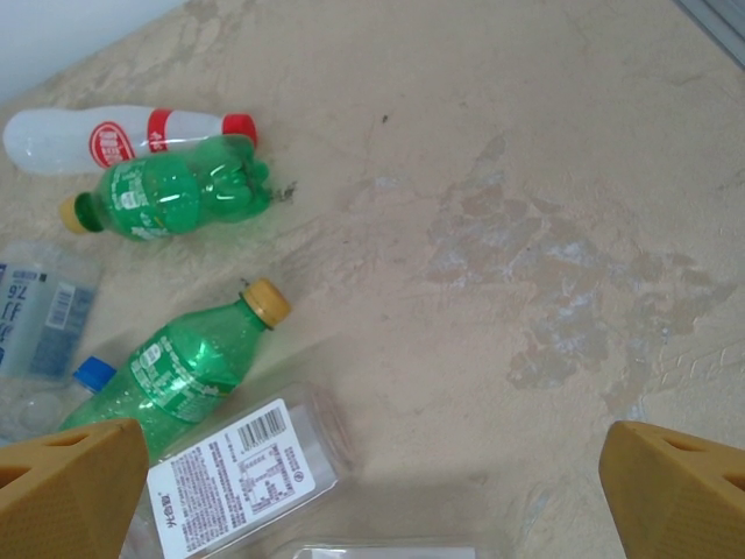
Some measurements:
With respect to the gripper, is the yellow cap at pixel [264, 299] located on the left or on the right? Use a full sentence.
With respect to the fingers, the yellow cap at pixel [264, 299] is located on the left.
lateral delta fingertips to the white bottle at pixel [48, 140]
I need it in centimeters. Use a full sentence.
The side offset from the fingertips to the white bottle at pixel [48, 140] works out to 26.6 cm to the left.
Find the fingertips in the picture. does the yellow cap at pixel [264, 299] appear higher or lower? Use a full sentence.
The yellow cap at pixel [264, 299] is higher in the picture.
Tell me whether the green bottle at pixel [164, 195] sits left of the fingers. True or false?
true
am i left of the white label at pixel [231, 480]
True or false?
false
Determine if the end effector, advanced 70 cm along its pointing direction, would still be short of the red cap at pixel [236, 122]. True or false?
false
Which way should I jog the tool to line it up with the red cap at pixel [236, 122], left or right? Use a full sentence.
The red cap at pixel [236, 122] is positioned to the gripper's left.
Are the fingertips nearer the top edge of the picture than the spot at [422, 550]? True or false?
True.
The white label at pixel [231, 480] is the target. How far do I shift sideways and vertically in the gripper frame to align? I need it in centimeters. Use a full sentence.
To center the white label at pixel [231, 480] on the tool axis, the gripper moves 7.8 cm to the left and 13.9 cm down.
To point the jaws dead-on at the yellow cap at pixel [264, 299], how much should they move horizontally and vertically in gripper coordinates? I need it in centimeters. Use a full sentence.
Aligning the claw with the yellow cap at pixel [264, 299] in the end effector's frame takes 6.7 cm to the left and 6.5 cm down.
